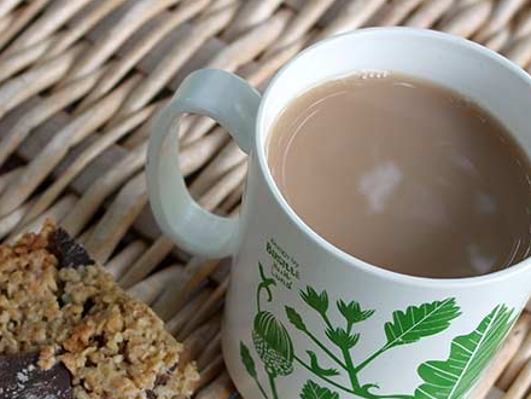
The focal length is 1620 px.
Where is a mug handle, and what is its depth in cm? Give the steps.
Pixel: (169, 172)
Opposite edges: (184, 249), (213, 68)
Apparent size = sqrt((213 - 184)^2 + (249 - 68)^2) = 183 px
Physical size ≈ 4.9 cm
Depth = focal length * physical size / apparent size = 1620 * 4.9 / 183 = 43.4 cm
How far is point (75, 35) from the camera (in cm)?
50.8
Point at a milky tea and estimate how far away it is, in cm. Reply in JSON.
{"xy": [408, 178], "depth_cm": 41.7}
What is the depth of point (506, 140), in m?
0.424
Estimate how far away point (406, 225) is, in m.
0.408
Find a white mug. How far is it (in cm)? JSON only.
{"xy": [336, 300], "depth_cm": 38.8}
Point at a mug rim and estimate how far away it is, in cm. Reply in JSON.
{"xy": [499, 63], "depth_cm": 41.8}
